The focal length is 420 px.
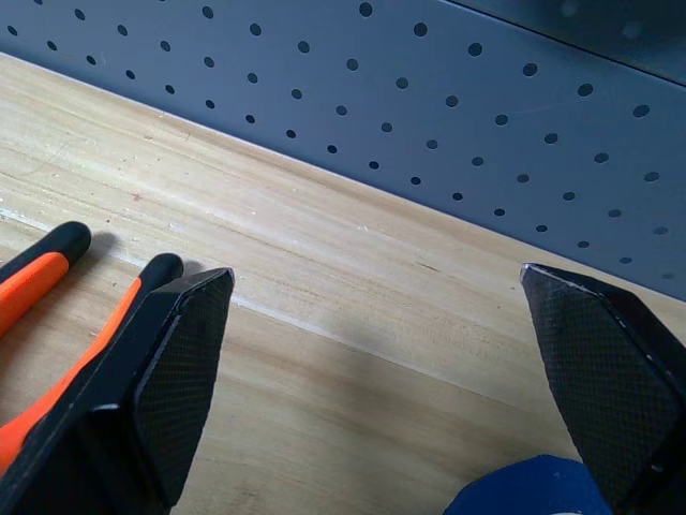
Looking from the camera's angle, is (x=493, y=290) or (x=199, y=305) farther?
(x=493, y=290)

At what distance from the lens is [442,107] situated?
204 millimetres

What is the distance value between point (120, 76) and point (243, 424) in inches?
8.37

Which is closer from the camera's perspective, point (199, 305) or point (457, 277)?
point (199, 305)

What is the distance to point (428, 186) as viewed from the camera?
243 millimetres

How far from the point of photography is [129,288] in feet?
0.566

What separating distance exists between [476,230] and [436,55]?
0.303ft

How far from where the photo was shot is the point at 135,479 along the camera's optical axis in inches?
2.48

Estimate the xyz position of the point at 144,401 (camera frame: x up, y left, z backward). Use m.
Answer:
(-0.021, 0.028, -0.059)

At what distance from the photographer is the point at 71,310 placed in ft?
0.530

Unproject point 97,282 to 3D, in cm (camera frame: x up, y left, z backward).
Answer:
(-1.1, 9.9, -17.2)

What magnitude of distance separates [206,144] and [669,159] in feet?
0.758

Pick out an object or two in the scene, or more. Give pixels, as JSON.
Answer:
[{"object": "blue tape", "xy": [524, 489]}]

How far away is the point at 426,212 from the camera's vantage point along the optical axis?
23.1cm

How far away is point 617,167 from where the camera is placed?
0.200 meters

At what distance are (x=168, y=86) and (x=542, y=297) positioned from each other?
0.235m

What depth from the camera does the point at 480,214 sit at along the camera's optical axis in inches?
9.67

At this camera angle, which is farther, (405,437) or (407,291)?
(407,291)
